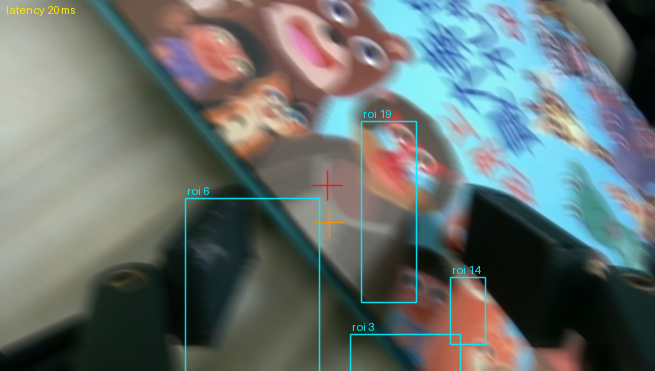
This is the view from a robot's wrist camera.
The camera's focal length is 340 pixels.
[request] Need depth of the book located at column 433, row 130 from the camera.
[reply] 0.117m
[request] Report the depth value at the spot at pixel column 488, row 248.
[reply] 0.084m
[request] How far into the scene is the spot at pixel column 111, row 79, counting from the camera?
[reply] 0.107m
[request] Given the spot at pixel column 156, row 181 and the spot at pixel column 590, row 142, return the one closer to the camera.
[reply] the spot at pixel column 156, row 181
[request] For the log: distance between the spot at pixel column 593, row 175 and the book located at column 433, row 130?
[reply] 0.129m
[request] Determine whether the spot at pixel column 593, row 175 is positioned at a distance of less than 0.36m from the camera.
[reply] yes
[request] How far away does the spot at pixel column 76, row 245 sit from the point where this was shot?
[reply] 0.090m
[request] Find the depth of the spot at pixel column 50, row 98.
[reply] 0.098m
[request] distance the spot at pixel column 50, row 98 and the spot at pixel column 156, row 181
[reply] 0.038m
